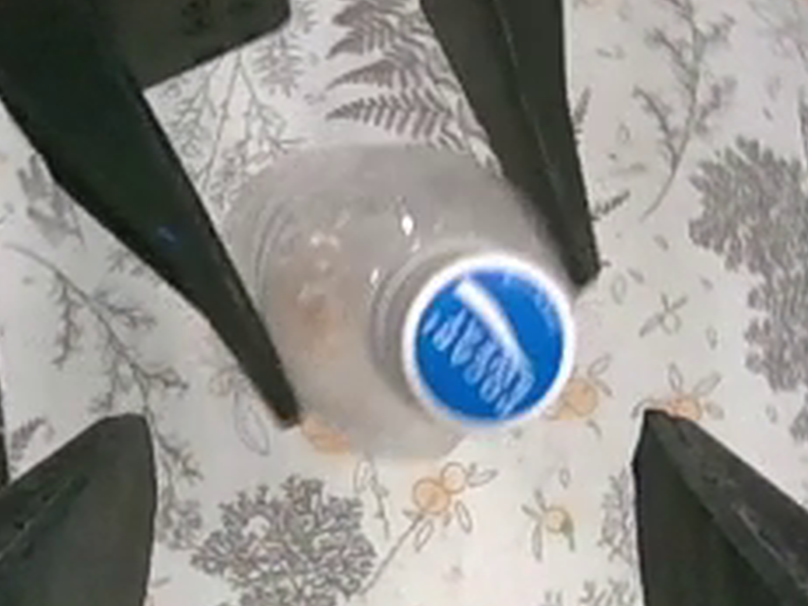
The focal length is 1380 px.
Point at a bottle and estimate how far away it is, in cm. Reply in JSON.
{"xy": [410, 288], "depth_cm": 22.0}
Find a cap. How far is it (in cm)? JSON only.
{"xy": [487, 341], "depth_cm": 21.6}
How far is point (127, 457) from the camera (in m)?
0.133
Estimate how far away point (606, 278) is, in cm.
48.5
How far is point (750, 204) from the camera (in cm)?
49.2
